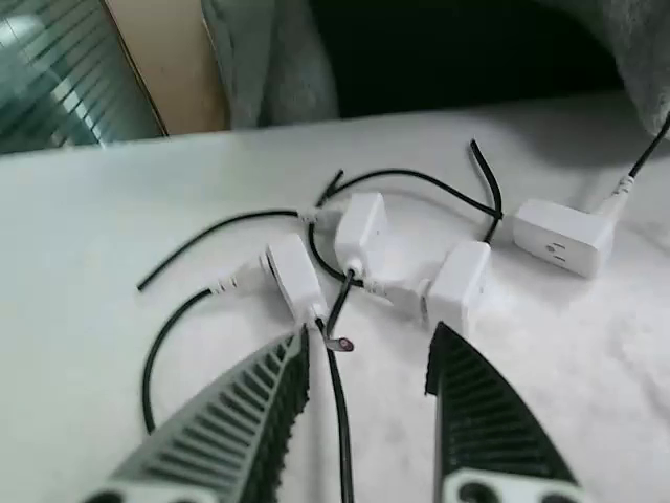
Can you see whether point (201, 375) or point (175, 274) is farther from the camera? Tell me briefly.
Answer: Probably point (175, 274).
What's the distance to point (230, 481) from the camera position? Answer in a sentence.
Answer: Its depth is about 3.3 inches.
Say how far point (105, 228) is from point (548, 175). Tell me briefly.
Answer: Around 10.6 inches, point to point.
